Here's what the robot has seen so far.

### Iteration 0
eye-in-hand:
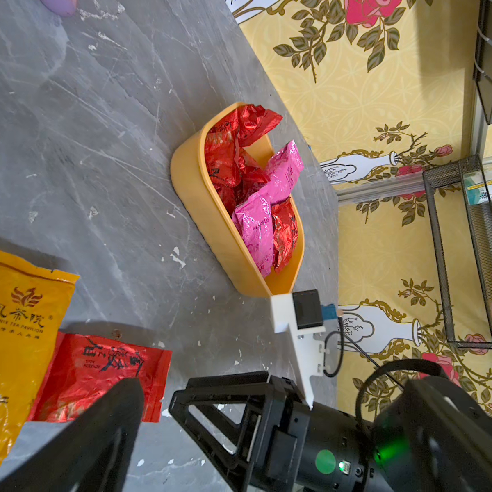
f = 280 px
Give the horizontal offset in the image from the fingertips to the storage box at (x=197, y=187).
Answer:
73 mm left
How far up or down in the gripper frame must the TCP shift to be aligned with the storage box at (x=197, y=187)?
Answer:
2 mm up

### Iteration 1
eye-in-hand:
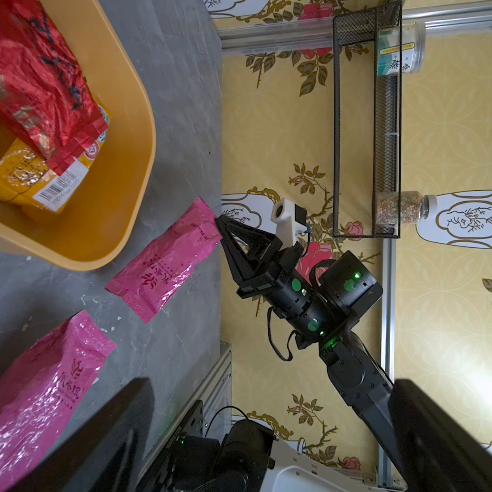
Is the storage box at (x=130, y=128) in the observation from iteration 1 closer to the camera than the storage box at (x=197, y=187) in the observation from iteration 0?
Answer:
yes
